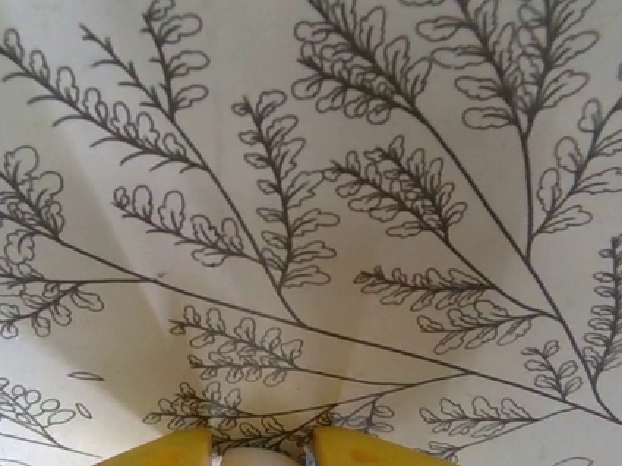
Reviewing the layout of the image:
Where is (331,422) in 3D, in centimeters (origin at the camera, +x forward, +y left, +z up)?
(8.9, -0.3, -2.9)

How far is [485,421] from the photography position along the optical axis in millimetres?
93

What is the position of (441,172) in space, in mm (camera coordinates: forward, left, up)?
(66, -14, 7)

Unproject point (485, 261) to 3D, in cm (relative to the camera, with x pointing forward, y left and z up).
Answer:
(7.4, -2.2, -0.4)

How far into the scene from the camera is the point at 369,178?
0.065 metres

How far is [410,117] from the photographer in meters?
0.062

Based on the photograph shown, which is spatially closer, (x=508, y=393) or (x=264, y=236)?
(x=264, y=236)

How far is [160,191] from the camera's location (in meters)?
0.064

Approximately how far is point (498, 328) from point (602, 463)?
4.2 centimetres

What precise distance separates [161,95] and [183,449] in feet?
0.165

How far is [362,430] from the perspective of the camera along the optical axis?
0.092 meters

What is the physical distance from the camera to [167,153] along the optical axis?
0.200 feet

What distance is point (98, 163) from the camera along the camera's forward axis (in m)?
0.061

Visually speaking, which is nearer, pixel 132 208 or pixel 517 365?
pixel 132 208

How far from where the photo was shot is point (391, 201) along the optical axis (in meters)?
0.067

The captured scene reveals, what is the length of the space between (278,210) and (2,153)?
0.031 m

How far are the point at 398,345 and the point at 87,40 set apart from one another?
5.6 centimetres

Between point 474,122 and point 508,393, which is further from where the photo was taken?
point 508,393

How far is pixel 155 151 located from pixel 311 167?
17 mm

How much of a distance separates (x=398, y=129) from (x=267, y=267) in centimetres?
2.3

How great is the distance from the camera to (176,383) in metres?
0.082
